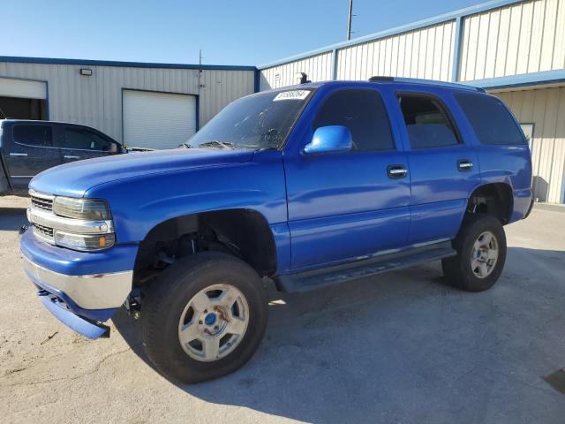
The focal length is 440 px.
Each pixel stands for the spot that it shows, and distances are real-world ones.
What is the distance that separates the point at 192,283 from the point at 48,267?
2.87ft

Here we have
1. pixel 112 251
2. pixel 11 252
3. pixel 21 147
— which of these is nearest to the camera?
pixel 112 251

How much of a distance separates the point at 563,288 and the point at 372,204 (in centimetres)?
300

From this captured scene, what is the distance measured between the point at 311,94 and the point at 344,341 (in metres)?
2.05

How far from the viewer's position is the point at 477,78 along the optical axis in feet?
40.7

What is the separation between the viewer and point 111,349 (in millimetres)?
3412

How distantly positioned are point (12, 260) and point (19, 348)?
9.68ft

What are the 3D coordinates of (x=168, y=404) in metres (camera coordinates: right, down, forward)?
(-0.71, 1.20, 2.73)

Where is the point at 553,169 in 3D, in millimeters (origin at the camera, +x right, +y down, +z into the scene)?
(7380, -1168, 11938)

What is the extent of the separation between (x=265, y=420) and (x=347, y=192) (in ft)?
5.80

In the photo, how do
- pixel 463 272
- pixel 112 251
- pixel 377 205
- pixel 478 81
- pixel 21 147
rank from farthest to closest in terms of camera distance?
1. pixel 478 81
2. pixel 21 147
3. pixel 463 272
4. pixel 377 205
5. pixel 112 251

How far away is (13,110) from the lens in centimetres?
2200

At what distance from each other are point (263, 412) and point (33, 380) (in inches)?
63.3

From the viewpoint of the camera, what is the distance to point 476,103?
4.85 meters

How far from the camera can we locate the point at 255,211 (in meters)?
3.08

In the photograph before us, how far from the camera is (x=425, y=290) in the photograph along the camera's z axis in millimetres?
4887

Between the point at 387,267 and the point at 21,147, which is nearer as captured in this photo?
the point at 387,267

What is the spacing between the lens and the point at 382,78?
412cm

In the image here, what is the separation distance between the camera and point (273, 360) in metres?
3.27

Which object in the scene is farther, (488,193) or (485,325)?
(488,193)

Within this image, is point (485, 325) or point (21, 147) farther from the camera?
point (21, 147)

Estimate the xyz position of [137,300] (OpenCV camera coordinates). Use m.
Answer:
(-1.01, 0.62, 3.05)

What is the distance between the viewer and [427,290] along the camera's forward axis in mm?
4887
